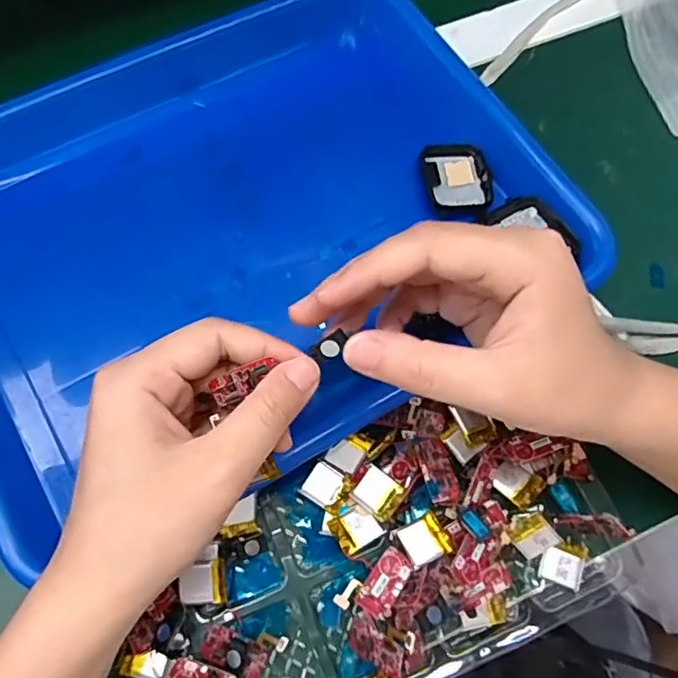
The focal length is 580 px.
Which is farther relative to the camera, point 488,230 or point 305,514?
point 305,514

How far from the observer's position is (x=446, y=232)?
0.209 metres

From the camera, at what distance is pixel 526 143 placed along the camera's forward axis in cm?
33.5

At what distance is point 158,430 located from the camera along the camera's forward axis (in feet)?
0.632

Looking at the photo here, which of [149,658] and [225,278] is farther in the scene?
[225,278]

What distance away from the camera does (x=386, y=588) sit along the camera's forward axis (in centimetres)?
25.4

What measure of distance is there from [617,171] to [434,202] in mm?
135

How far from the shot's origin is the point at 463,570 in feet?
0.846

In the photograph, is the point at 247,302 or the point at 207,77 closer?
the point at 247,302

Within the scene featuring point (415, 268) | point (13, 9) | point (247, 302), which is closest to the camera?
point (415, 268)

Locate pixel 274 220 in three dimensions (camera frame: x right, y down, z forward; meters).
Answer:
(-0.036, -0.066, 0.322)

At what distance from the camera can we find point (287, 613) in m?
0.268

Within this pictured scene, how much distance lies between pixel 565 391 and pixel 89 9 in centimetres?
115.6

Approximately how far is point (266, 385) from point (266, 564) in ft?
0.369

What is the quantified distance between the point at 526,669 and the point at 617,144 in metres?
0.328

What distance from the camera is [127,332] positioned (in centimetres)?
28.9

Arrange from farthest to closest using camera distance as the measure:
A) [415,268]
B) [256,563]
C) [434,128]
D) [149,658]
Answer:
[434,128] → [256,563] → [149,658] → [415,268]

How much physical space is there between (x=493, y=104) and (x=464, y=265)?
17.7 cm

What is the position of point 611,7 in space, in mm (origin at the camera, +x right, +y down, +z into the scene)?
(189, -232, 431)

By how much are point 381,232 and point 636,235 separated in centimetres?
16.1

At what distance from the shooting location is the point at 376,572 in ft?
0.848

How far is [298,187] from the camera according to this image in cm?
33.2

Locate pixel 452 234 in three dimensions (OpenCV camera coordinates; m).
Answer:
(0.039, -0.036, 0.209)
